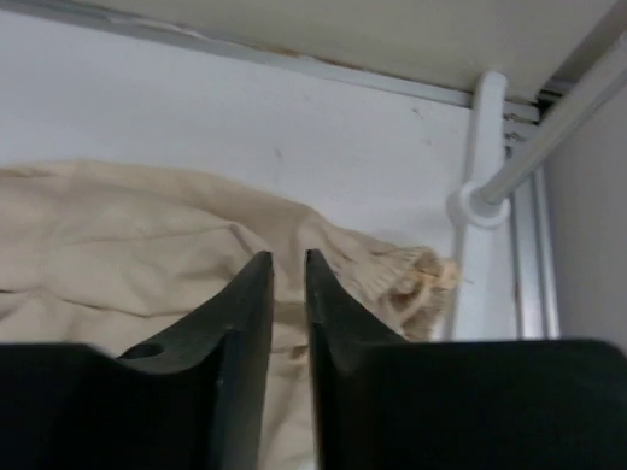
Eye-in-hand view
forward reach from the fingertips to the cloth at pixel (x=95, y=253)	14.4 centimeters
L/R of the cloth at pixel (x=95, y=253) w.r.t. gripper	Left
